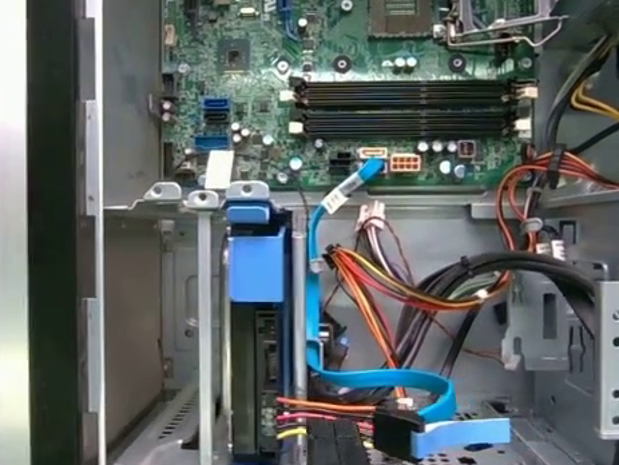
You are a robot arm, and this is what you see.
1. In this image, is the disk near (254,365) over 0.11 m away from the camera? True or false?
true
2. Depth-wise, point (239,139) or point (30,186): which comes first?
Pretty sure it's point (30,186).
3. At what distance from the camera does point (476,131) appear?
Roughly 0.35 m.
